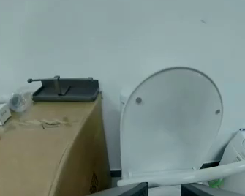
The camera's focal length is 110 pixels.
Comparing how far the point at 168,75 and the point at 136,75 are from the camera, the farther is the point at 136,75.
The image puts the point at 158,100 at a depth of 29 centimetres.
Looking through the camera, the point at 101,148 is about 51 centimetres away.
